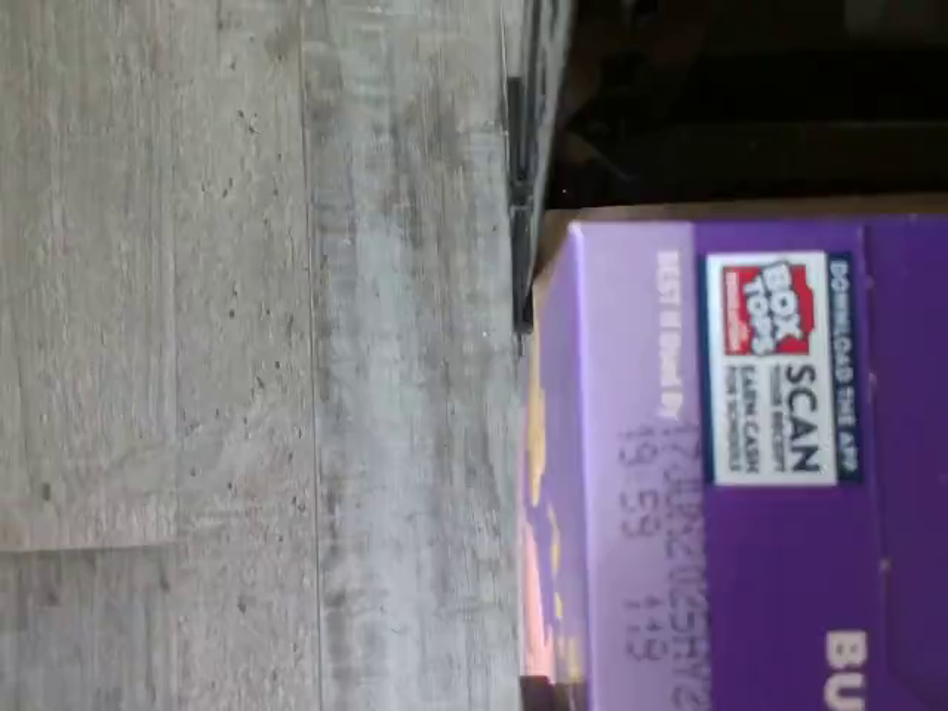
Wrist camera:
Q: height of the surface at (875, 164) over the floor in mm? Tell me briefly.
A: The surface at (875, 164) is 122 millimetres above the floor.
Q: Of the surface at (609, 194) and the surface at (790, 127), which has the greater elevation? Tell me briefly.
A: Of the surface at (609, 194) and the surface at (790, 127), the surface at (790, 127) is higher.
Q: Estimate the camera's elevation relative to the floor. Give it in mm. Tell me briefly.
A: The lens's height over the floor is 372 millimetres.
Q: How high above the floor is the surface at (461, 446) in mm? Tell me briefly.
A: The surface at (461, 446) is 0 millimetres above the floor.
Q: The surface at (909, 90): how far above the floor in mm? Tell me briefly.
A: Measured up from the floor, the surface at (909, 90) is at 135 millimetres.
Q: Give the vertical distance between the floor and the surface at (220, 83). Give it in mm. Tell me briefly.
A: Measured up from the floor, the surface at (220, 83) is at 0 millimetres.
